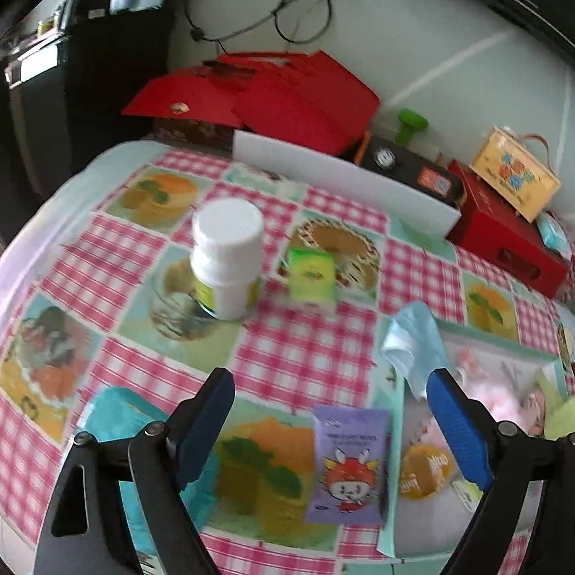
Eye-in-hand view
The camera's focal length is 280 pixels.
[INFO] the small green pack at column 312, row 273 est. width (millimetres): 47
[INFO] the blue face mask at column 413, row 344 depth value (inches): 8.5
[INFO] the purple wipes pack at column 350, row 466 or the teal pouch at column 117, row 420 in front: teal pouch
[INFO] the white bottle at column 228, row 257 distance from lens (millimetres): 178
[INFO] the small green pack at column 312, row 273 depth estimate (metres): 0.276
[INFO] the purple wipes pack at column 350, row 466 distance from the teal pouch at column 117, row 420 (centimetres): 16.7
